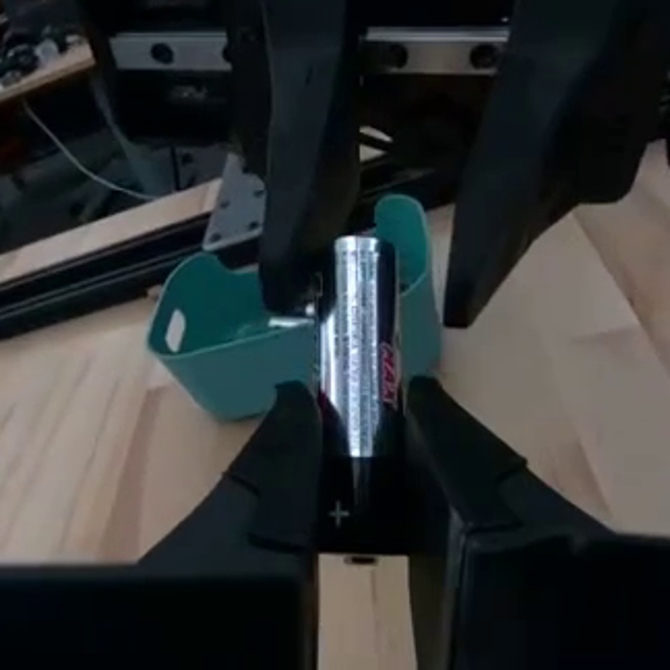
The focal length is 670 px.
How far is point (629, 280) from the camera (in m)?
0.34
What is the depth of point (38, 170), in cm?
393.6
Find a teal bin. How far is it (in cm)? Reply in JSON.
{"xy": [234, 350], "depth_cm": 32.6}
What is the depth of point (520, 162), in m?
0.11
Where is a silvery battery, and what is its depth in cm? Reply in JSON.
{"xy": [358, 276], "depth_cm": 10.8}
